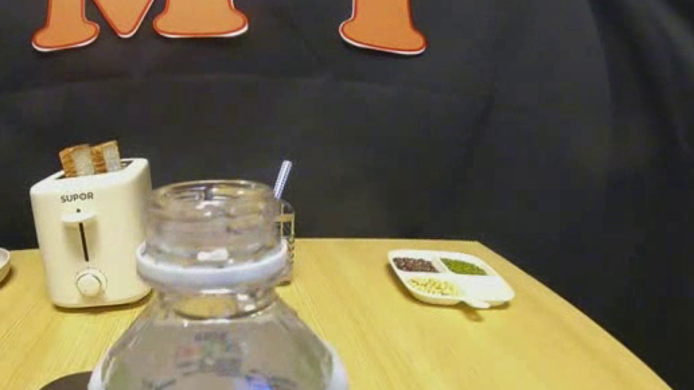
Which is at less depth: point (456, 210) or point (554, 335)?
point (554, 335)

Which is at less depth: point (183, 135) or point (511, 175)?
point (183, 135)

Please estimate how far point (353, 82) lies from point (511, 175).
33.9 cm

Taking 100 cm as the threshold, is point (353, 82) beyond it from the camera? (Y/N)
N

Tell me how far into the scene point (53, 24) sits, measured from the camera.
57.7 cm

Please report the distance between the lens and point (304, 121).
70.4 cm

